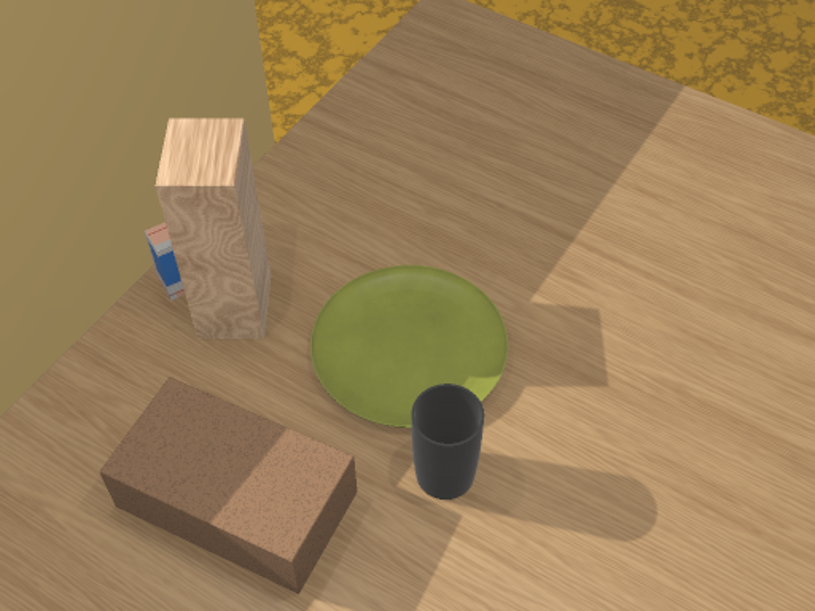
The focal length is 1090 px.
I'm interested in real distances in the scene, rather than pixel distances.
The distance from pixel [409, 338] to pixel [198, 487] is 243 mm.
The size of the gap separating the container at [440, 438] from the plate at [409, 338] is 14 mm.
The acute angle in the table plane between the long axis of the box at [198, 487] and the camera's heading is 64°.
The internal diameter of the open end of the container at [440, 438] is 50 mm.
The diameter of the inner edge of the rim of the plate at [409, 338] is 170 mm.
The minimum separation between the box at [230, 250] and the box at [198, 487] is 78 mm.
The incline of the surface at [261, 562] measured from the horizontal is 90°.
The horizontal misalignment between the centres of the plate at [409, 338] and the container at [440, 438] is 125 mm.
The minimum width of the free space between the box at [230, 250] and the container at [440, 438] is 180 mm.
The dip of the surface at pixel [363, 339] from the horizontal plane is 0°.
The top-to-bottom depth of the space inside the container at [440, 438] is 87 mm.
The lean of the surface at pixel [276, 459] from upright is 90°.
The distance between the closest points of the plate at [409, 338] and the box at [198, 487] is 57 mm.
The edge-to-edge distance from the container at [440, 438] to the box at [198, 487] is 46 mm.
